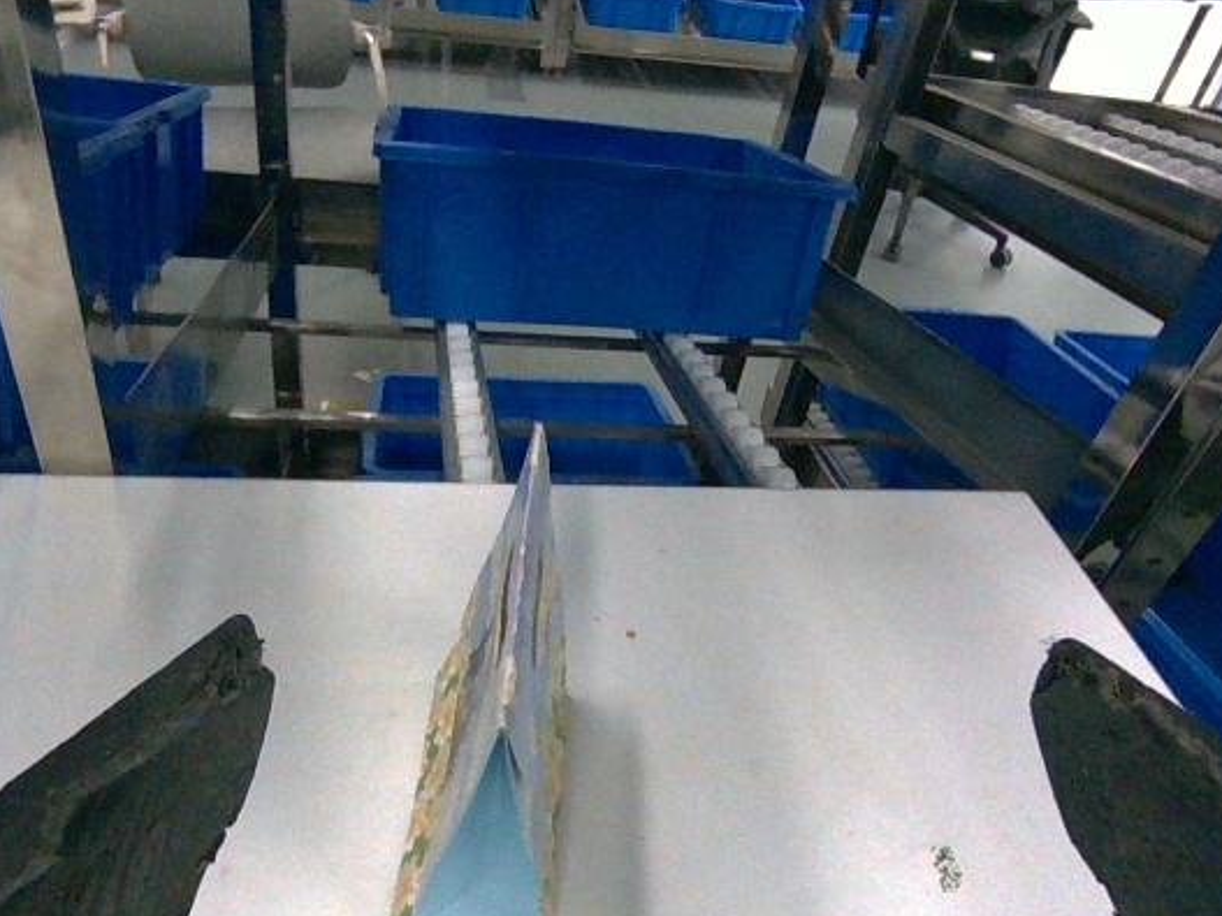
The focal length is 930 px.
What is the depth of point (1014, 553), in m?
0.547
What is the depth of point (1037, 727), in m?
0.100
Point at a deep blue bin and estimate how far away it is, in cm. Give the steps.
Location: (724, 223)
Edges: (380, 209), (822, 243)
Size in the image = sqrt((822 - 380)^2 + (243 - 209)^2) = 443 px
Real size ≈ 43.4 cm
Depth = focal length * real size / size in the image = 930 * 43.4 / 443 = 91.1 cm
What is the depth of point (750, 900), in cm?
34.7
